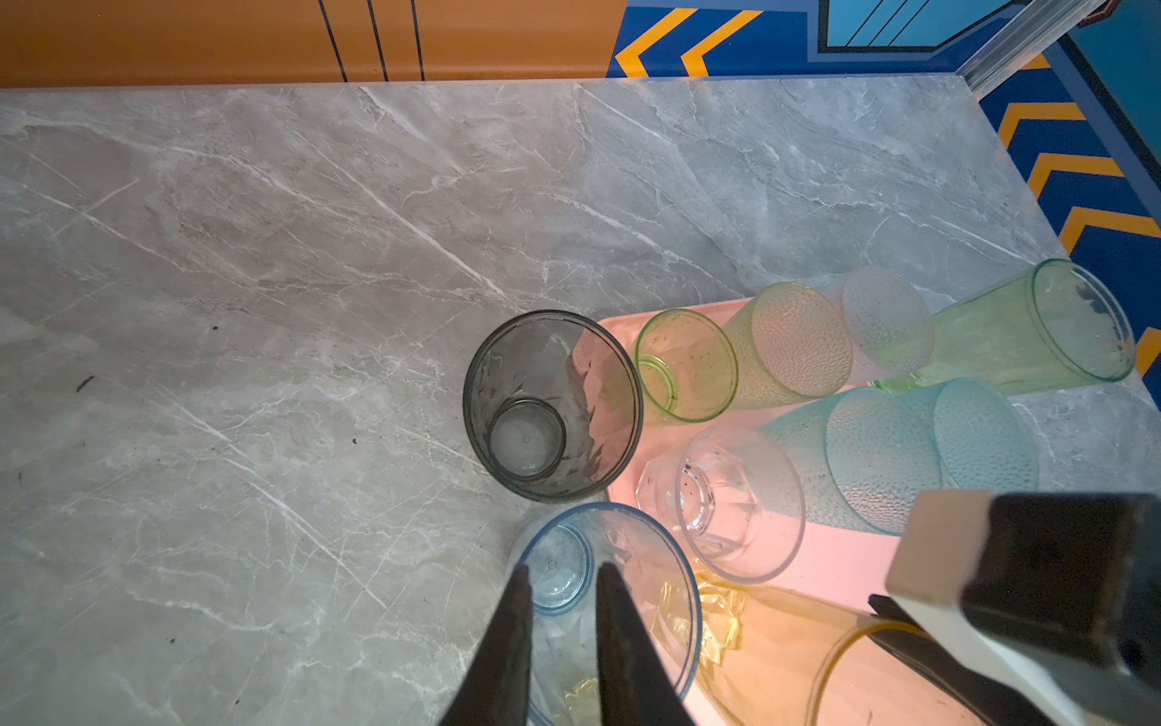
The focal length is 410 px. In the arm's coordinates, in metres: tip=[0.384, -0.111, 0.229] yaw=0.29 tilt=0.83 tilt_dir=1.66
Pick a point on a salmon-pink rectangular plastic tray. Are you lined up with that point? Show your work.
Salmon-pink rectangular plastic tray: at (836, 570)
Going straight down, the gripper lands at: (530, 555)
Error right in the picture ≈ 0.267 m
Error up in the picture ≈ -0.028 m
Picture right, in the arm's axes = (cos(yaw), sin(yaw)) = (cos(0.29), sin(0.29)) = (0.958, 0.286)
Picture up, in the arm's axes = (-sin(yaw), cos(yaw)) = (-0.286, 0.958)
Move = error right · picture right + error up · picture up = 0.267 · (0.958, 0.286) + (-0.028) · (-0.286, 0.958) = (0.264, 0.050) m
New position = tip + move = (0.384, -0.111) + (0.264, 0.050) = (0.648, -0.061) m
Distance to move = √(0.264² + 0.050²) = 0.269 m
Lined up (within 0.02 m)? 0.269 ≥ 0.02, so no
